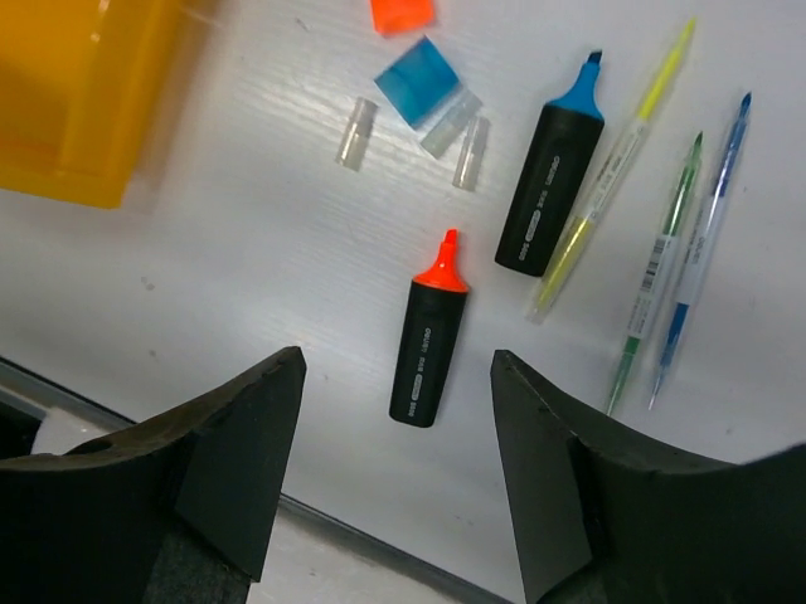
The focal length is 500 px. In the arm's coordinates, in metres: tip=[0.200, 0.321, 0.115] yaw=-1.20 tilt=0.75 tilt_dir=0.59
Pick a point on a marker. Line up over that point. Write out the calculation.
Marker: at (437, 295)
Where the gripper would land: (440, 312)
Error right in the picture ≈ -0.001 m
Error up in the picture ≈ 0.009 m
Picture right, in the arm's axes = (cos(yaw), sin(yaw)) = (cos(-1.20), sin(-1.20)) = (0.362, -0.932)
Picture up, in the arm's axes = (-sin(yaw), cos(yaw)) = (0.932, 0.362)
Move = error right × picture right + error up × picture up = -0.001 × (0.362, -0.932) + 0.009 × (0.932, 0.362) = (0.008, 0.004) m
Goal = tip + move = (0.200, 0.321) + (0.008, 0.004) = (0.208, 0.325) m
Distance to move = √(0.008² + 0.004²) = 0.009 m
Lined up already (within 0.02 m)? 0.009 < 0.02, so yes
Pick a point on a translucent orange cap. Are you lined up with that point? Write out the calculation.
Translucent orange cap: at (396, 22)
Where the gripper would land: (440, 312)
Error right in the picture ≈ -0.022 m
Error up in the picture ≈ 0.133 m
Picture right, in the arm's axes = (cos(yaw), sin(yaw)) = (cos(-1.20), sin(-1.20)) = (0.362, -0.932)
Picture up, in the arm's axes = (-sin(yaw), cos(yaw)) = (0.932, 0.362)
Move = error right × picture right + error up × picture up = -0.022 × (0.362, -0.932) + 0.133 × (0.932, 0.362) = (0.116, 0.069) m
Goal = tip + move = (0.200, 0.321) + (0.116, 0.069) = (0.316, 0.390) m
Distance to move = √(0.116² + 0.069²) = 0.135 m
Lined up (within 0.02 m)? 0.135 ≥ 0.02, so no
